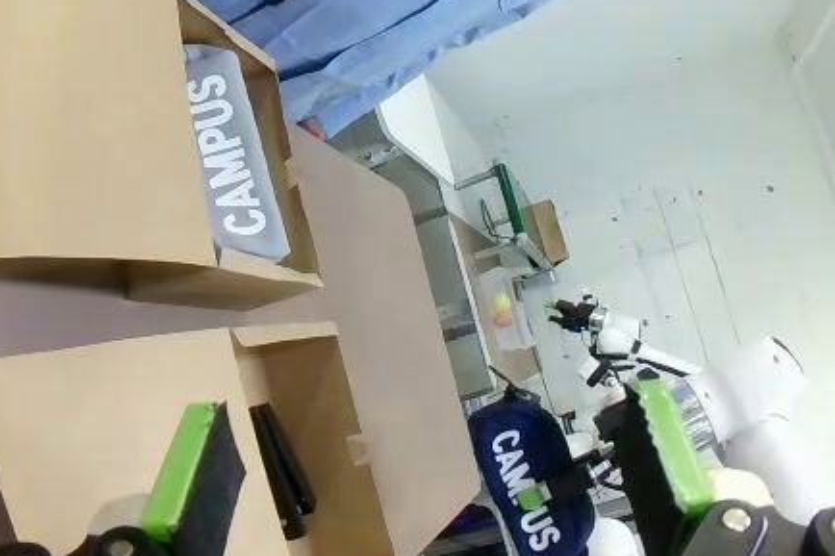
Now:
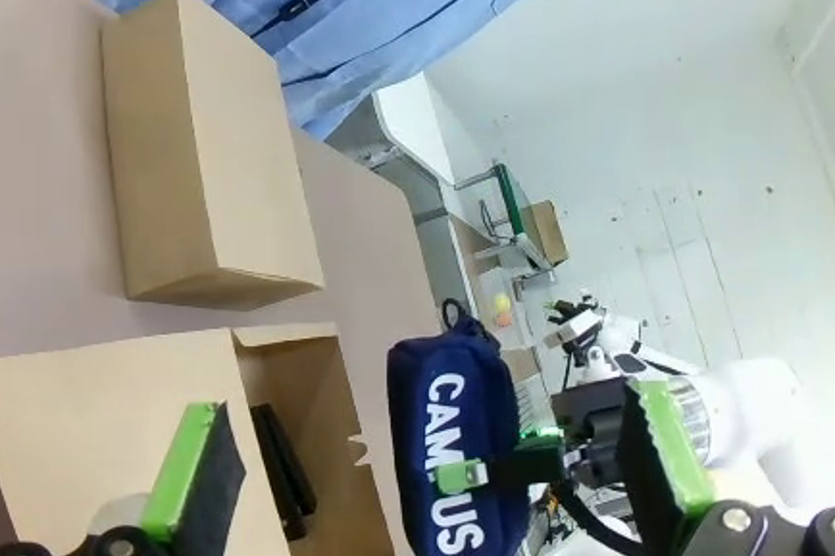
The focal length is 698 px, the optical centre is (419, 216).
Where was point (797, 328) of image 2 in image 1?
[797, 327]
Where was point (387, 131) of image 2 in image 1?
[388, 132]
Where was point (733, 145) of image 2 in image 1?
[734, 144]
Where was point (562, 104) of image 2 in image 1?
[562, 104]
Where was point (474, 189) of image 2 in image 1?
[474, 189]
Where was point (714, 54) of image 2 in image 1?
[714, 53]
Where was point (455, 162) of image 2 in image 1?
[455, 162]
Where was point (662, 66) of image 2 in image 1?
[662, 65]
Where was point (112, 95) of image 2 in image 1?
hidden
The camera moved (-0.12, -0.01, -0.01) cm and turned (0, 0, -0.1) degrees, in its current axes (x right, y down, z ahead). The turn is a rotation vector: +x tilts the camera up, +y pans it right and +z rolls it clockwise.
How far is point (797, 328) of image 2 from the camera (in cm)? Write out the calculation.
Match in image 1: (797, 327)
Lens distortion: too large to triangulate
Depth ≈ 317.7 cm
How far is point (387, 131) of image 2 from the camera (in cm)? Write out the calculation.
Match in image 1: (388, 132)
Lens distortion: small
With the camera's turn undone = (388, 132) rotated by (0, 0, 0.1) degrees = (388, 132)
Disparity in x = 388 - 387 = 1 px, too small to triangulate
Depth ≈ 144.8 cm
